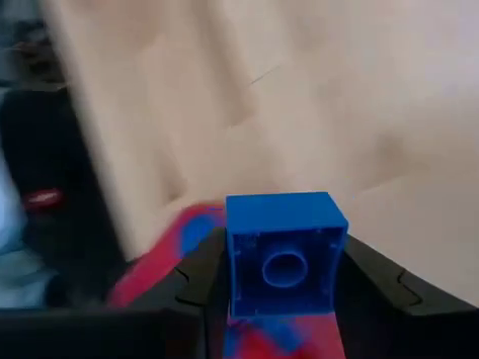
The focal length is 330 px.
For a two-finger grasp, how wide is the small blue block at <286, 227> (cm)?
2.9cm
